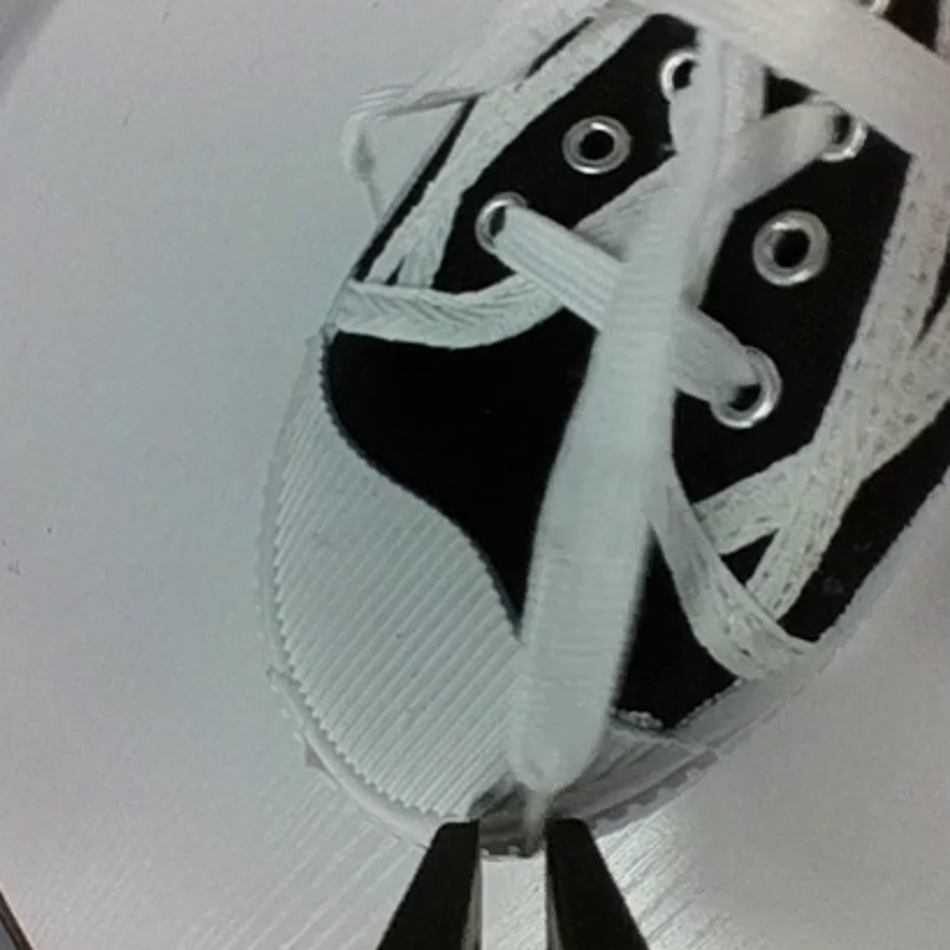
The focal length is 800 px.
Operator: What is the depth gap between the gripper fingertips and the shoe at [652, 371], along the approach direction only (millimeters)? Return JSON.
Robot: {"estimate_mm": 18}
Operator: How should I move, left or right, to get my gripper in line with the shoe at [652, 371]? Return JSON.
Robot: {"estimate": "right"}
